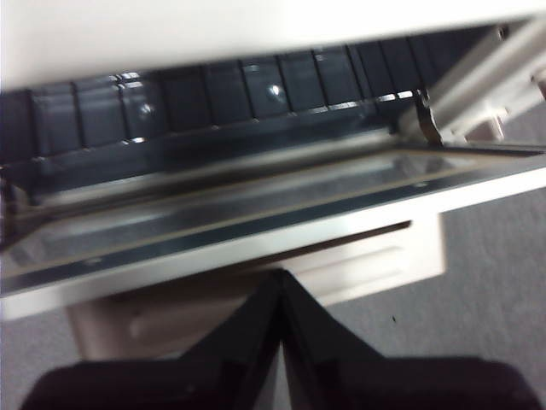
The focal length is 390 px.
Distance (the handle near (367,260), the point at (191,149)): 14 cm
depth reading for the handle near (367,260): 16 cm
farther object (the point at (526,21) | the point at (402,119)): the point at (402,119)
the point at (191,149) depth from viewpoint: 25 cm
